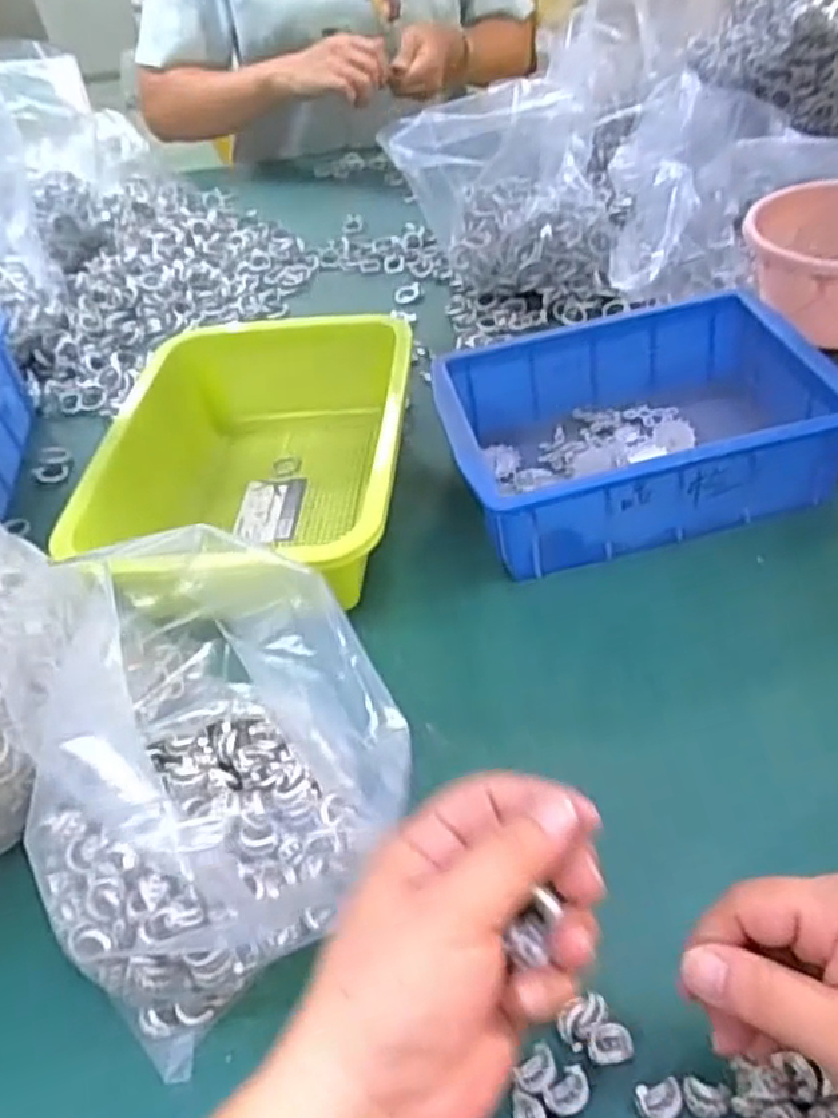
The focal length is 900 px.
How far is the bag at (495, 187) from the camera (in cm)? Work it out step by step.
Edge pixels: (381, 145), (596, 145)
True size ≈ 18.6 cm
Apparent size = 596 - 381 = 215 px
Depth = focal length × true size / apparent size = 900 × 18.6 / 215 = 77.9 cm
